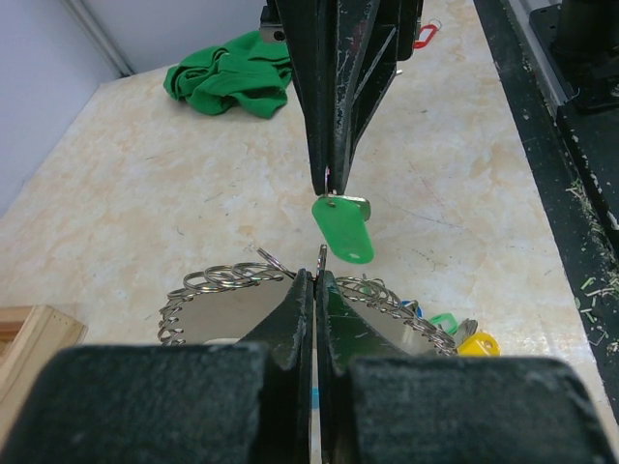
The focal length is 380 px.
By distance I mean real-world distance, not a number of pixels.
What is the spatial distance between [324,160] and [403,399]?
12.8 cm

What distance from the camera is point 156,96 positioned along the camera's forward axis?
2.156 feet

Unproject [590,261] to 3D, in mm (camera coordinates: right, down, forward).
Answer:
(214, 22, 289)

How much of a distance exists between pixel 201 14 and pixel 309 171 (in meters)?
0.496

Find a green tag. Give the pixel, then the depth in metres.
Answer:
(343, 232), 0.164 metres

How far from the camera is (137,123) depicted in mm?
616

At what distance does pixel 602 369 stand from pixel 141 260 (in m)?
0.421

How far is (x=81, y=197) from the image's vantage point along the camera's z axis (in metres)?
0.530

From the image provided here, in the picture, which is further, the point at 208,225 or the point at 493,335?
the point at 208,225

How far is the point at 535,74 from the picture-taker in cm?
42.9

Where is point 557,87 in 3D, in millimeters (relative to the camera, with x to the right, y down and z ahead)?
(250, -150, 385)

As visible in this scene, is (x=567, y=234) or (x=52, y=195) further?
(x=52, y=195)

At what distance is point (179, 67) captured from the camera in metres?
0.557

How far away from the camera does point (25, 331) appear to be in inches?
12.85

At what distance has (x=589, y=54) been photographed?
379 millimetres

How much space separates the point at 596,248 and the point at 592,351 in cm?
8.5

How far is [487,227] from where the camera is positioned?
315 millimetres

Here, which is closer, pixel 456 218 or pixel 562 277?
pixel 562 277
